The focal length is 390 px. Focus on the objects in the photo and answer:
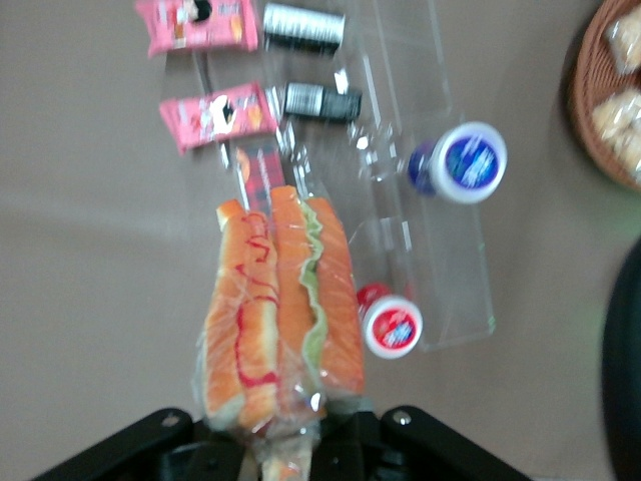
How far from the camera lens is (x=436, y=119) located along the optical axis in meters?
0.518

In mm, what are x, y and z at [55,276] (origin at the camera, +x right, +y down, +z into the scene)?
(-349, 45, 496)

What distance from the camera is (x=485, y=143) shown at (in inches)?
11.45

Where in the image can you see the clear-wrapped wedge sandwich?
(280, 301)

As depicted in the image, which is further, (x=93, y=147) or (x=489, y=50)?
(x=489, y=50)

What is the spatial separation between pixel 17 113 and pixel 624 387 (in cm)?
93.6

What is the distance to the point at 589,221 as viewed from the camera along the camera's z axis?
56.1cm

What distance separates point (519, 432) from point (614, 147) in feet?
1.438

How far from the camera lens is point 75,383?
0.517 meters

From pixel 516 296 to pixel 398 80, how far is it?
0.351 metres

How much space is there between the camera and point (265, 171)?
0.396 m

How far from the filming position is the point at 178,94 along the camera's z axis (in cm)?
48.1

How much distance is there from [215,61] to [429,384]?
0.532 meters

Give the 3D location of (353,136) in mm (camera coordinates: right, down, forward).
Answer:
(37, -136, 504)

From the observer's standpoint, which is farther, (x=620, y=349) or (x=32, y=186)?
(x=620, y=349)

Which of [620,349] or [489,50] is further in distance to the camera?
[620,349]

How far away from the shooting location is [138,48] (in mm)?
469

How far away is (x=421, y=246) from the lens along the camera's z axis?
0.537 metres
